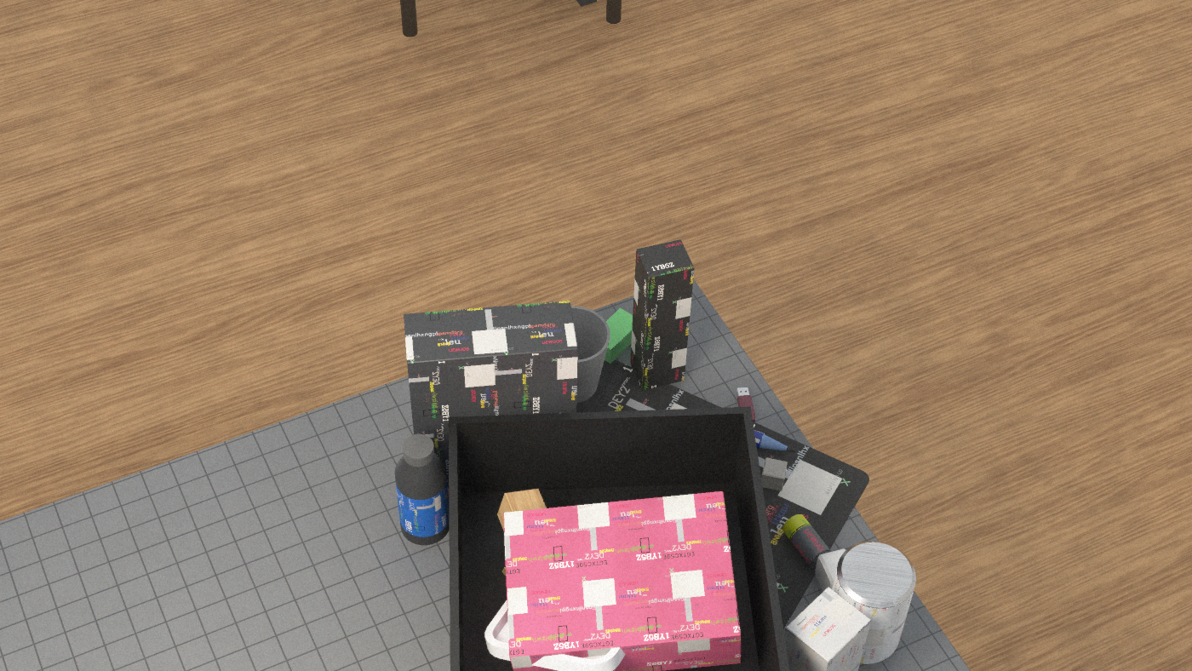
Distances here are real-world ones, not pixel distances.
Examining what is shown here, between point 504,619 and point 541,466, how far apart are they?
19.7cm

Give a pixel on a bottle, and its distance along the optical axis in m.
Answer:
(421, 492), 1.733 m

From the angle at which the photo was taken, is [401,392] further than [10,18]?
No

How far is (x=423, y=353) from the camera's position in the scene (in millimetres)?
1698

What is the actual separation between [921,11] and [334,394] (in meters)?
1.389

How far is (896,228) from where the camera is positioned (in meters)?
2.999

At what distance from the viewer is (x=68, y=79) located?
3.200 meters

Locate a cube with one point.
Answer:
[774, 473]

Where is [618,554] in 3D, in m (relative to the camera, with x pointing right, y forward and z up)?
(0.021, 1.658, -0.204)

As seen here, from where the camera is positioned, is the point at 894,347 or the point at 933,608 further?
the point at 894,347

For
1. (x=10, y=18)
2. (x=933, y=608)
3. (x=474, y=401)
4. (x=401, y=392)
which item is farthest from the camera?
(x=10, y=18)

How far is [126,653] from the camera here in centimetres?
171.6

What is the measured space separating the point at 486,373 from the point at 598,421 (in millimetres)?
127

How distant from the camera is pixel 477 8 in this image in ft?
11.001

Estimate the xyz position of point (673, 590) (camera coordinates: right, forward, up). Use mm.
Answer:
(71, 1633, -234)

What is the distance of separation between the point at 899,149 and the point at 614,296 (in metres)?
0.615

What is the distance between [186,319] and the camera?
283.6 centimetres

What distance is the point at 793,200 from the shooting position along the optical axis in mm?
3037

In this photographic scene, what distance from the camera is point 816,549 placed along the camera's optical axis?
1778 millimetres
